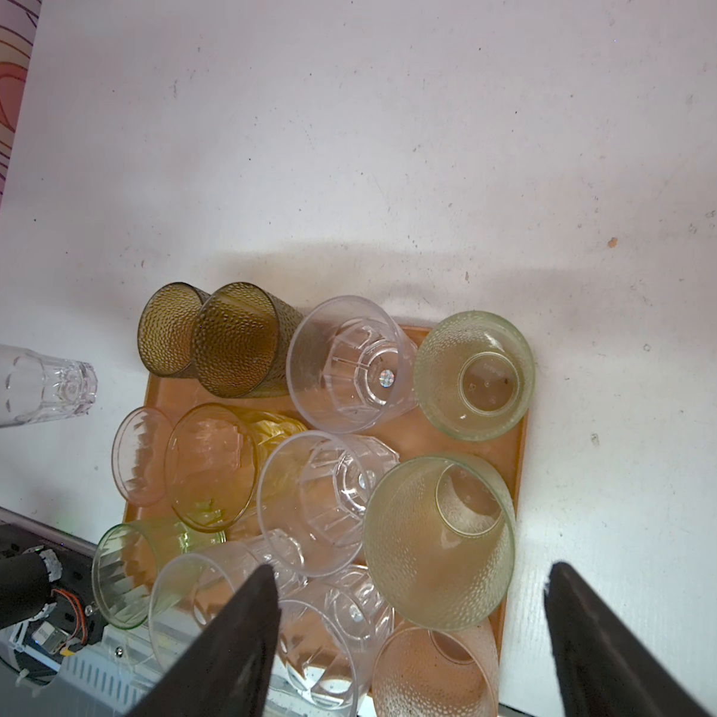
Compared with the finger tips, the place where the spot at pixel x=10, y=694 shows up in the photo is lower.
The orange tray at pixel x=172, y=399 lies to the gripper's left.
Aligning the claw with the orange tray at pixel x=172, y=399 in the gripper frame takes 23.8 cm to the left and 13.7 cm down.
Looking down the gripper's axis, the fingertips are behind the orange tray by 29.7 cm.
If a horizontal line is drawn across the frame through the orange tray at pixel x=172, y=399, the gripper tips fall below it.
